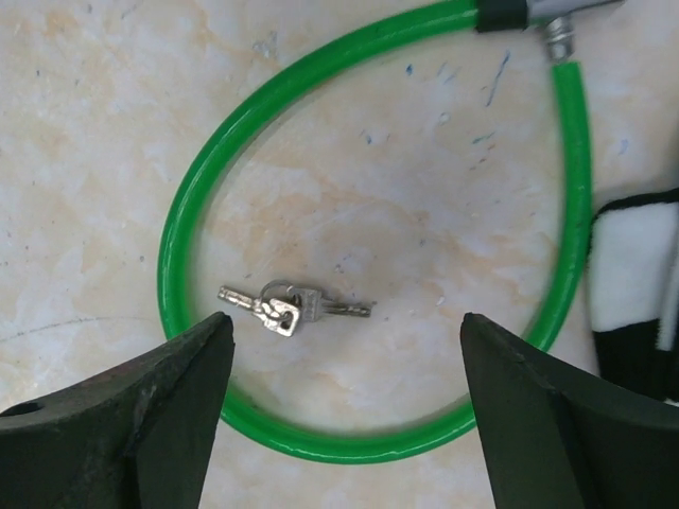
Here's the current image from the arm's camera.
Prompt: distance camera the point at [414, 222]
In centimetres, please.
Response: The camera is separated from the point at [414, 222] by 21.3 centimetres.

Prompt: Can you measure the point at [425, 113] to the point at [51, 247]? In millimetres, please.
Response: distance from the point at [425, 113] to the point at [51, 247] is roughly 184 millimetres

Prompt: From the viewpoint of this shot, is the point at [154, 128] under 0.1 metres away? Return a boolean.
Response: False

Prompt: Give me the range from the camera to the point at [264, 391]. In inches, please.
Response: The point at [264, 391] lies at roughly 9.2 inches from the camera.

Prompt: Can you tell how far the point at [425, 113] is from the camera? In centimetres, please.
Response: From the lens, the point at [425, 113] is about 20.2 centimetres away.

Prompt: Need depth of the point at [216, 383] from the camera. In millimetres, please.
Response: The range from the camera to the point at [216, 383] is 130 millimetres.

